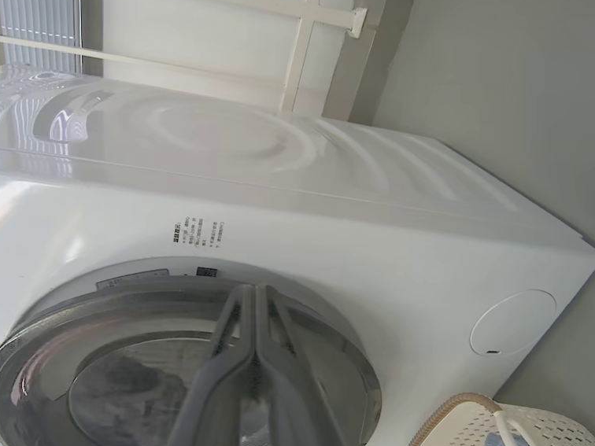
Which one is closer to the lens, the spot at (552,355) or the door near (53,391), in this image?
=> The closer one is the door near (53,391).
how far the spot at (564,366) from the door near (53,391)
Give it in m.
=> I get 0.609 metres.
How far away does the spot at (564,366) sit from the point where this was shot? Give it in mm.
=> About 513 millimetres from the camera.
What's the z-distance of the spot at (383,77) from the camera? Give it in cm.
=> Roughly 102.8 centimetres from the viewpoint.
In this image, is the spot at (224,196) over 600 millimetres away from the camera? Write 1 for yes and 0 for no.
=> 0
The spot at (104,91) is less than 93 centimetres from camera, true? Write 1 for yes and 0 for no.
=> 1
